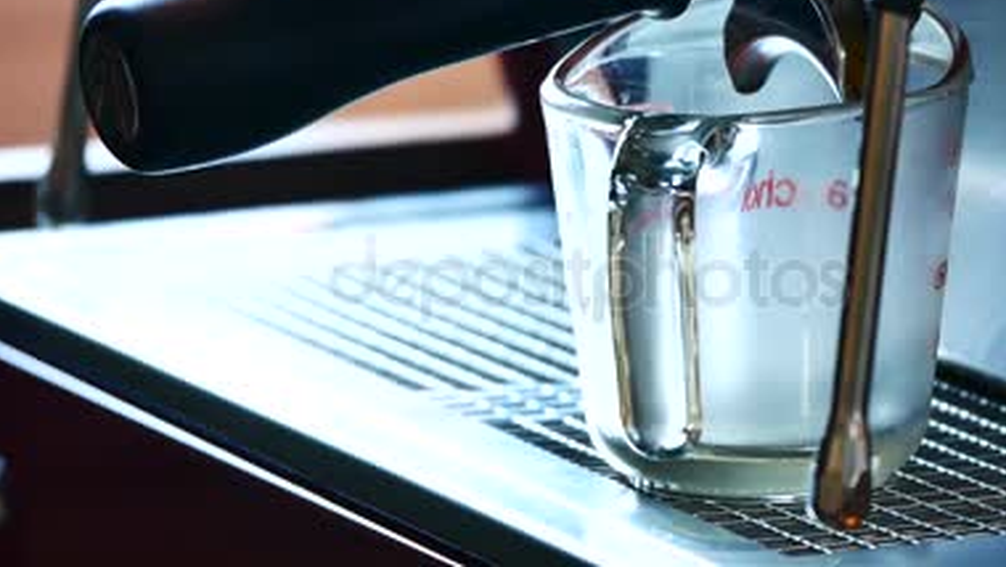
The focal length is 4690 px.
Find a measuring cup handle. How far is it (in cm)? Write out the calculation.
Position in the image: (655, 284)
Edge pixels: (655, 117), (657, 454)
Apparent span = sqrt((657 - 655)^2 + (454 - 117)^2) = 337 px
True span ≈ 6.8 cm
Depth = focal length * true span / apparent span = 4690 * 6.8 / 337 = 94.6 cm
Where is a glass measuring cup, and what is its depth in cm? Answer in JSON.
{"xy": [739, 250], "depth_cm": 95.3}
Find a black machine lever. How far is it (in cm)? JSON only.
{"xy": [356, 27], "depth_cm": 90.7}
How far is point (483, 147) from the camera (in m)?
1.427
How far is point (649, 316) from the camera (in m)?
0.957
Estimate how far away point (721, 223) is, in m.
0.955
